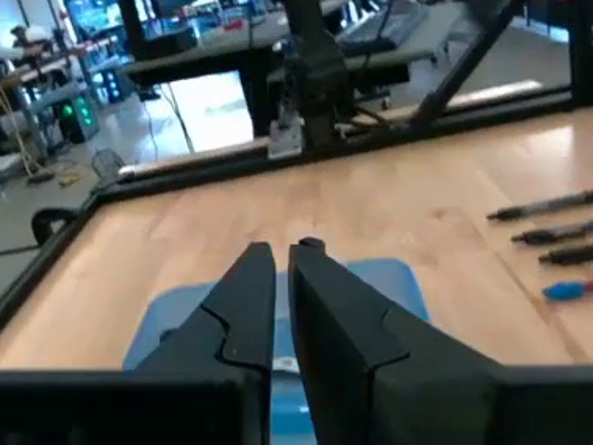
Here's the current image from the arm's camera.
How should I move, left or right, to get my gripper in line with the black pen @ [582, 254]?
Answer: right
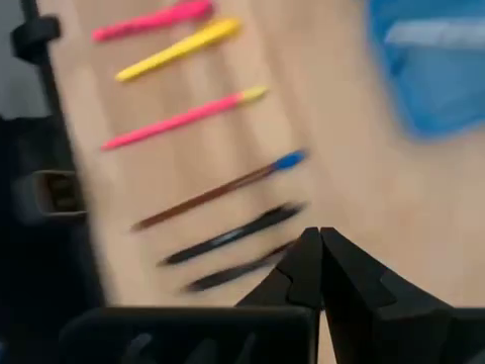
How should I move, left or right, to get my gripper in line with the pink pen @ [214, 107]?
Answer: left
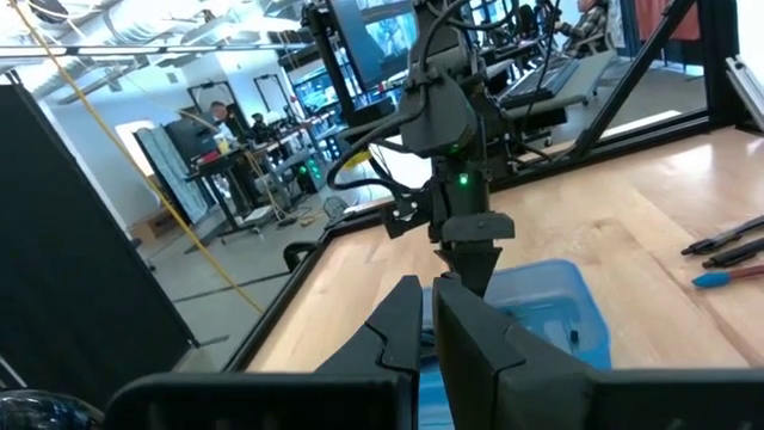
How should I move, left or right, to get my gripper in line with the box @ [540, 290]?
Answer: right
